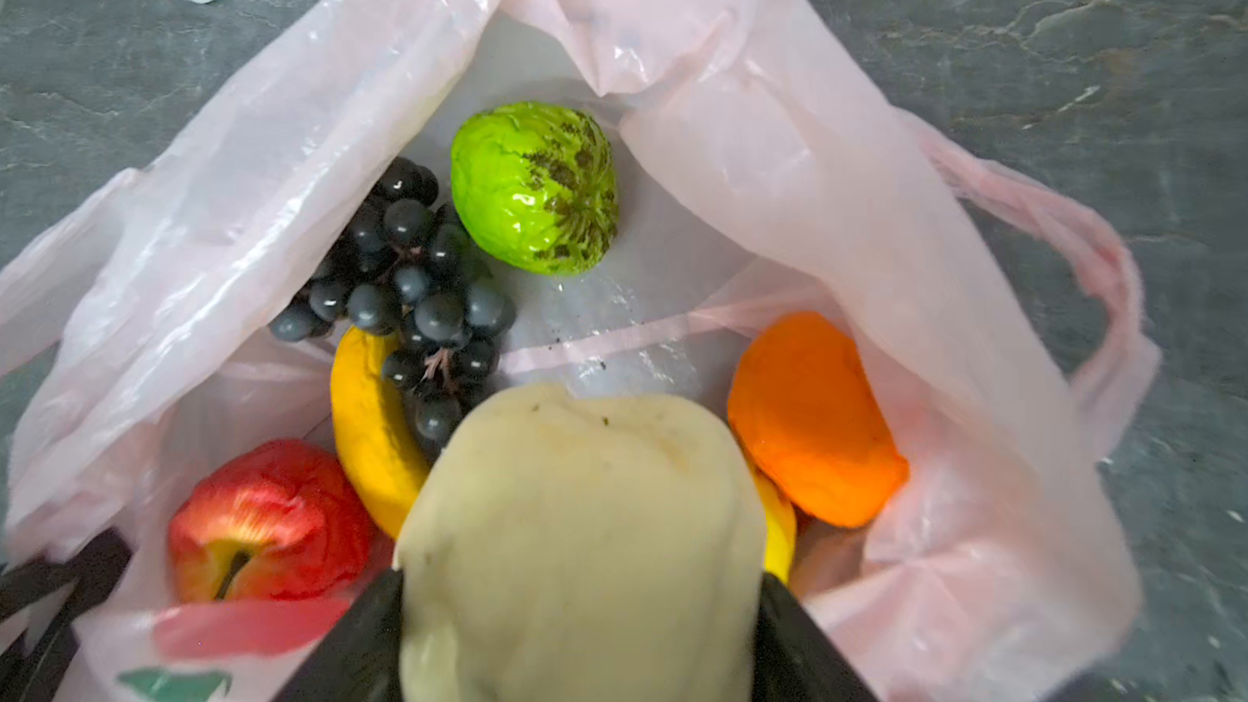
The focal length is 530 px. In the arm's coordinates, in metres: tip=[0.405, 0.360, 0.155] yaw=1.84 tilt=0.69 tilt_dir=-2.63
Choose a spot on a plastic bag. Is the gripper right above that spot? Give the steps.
Plastic bag: at (801, 162)
Where the gripper would land: (574, 596)
Offset right in the image ≈ 0.051 m
Offset up in the image ≈ 0.086 m
Image right, in the arm's axes = (cos(yaw), sin(yaw)) = (cos(1.84), sin(1.84)) = (-0.266, 0.964)
Image up, in the arm's axes = (-sin(yaw), cos(yaw)) = (-0.964, -0.266)
Move = offset right × image right + offset up × image up = 0.051 × (-0.266, 0.964) + 0.086 × (-0.964, -0.266) = (-0.096, 0.026) m
New position = tip + move = (0.405, 0.360) + (-0.096, 0.026) = (0.309, 0.386) m
Length of the move = √((-0.096)² + 0.026²) = 0.099 m
Lined up (within 0.02 m)? 0.099 ≥ 0.02, so no
